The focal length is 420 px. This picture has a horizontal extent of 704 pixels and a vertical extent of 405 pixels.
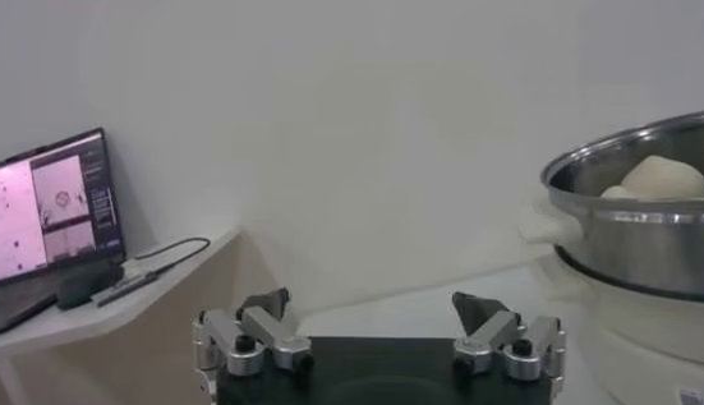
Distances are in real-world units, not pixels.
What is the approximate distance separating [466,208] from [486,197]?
3.7 cm

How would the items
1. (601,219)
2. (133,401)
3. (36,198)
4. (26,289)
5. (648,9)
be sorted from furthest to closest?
(133,401) → (36,198) → (26,289) → (648,9) → (601,219)

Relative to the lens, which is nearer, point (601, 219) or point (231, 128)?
point (601, 219)

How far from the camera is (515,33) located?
0.647 meters

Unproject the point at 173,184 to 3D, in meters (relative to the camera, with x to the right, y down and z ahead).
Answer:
(-0.347, -0.035, 0.816)

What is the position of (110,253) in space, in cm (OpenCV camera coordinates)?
(-45.5, 9.6, 79.4)

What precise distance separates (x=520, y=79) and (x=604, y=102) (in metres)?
0.132

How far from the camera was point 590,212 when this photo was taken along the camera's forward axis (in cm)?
33.7

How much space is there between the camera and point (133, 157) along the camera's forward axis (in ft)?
2.692

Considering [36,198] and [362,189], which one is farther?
[36,198]

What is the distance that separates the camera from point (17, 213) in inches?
33.30

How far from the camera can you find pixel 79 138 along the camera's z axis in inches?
32.14

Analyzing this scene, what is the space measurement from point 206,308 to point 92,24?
587 millimetres

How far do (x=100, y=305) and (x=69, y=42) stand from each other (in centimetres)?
55.9

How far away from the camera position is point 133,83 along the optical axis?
78.9 cm

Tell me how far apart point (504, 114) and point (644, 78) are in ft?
0.681

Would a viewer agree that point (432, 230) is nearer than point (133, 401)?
Yes

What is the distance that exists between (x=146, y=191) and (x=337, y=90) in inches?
17.05

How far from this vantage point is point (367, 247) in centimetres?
77.0

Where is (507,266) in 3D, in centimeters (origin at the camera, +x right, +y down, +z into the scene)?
(27.0, 11.0, 72.6)

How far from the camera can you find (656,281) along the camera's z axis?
308 mm

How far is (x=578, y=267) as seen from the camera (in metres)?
0.377

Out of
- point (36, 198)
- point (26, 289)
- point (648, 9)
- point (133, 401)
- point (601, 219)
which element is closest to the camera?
point (601, 219)
